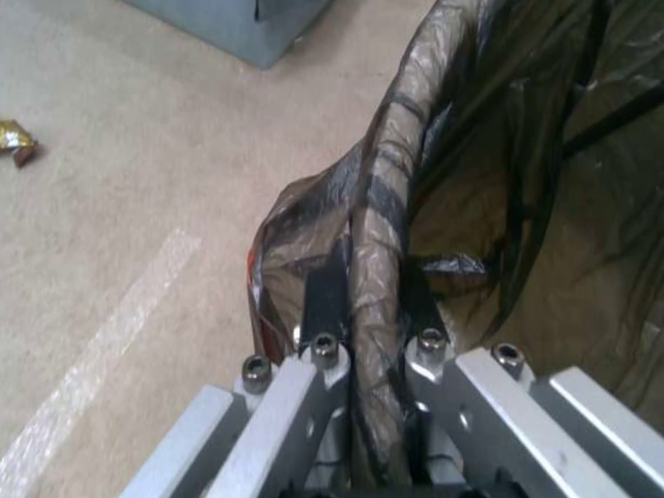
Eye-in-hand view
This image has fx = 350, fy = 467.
### Depth ordering question: the spot at x=441, y=21 in front of the spot at x=217, y=180 relative to the camera? True or false?
True

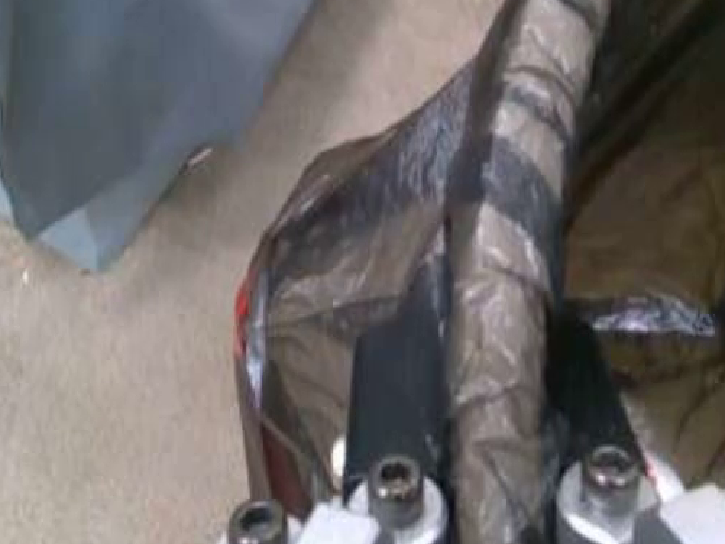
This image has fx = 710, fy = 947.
### Depth ordering question: the spot at x=141, y=486 in front of the spot at x=323, y=51 relative to the camera? True or false?
True

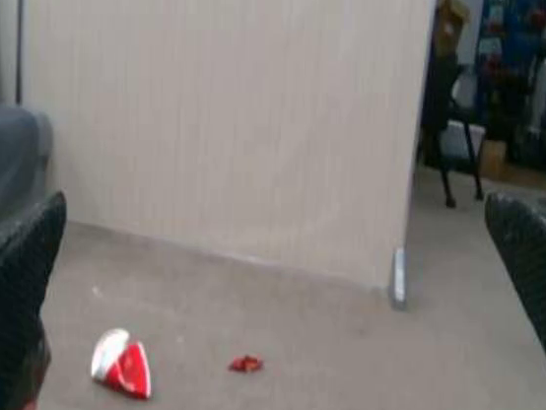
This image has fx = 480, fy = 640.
### Depth ordering question: the spot at x=513, y=51 in front of the spot at x=139, y=44 relative to the camera? True or false?
False

